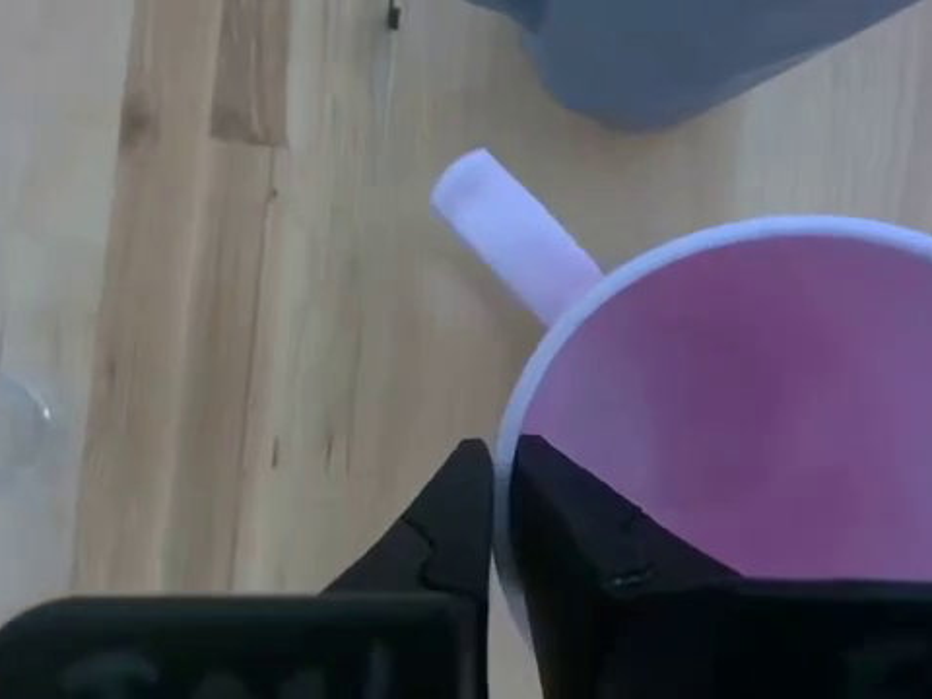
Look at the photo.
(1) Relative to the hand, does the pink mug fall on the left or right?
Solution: right
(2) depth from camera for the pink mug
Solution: 0.13 m
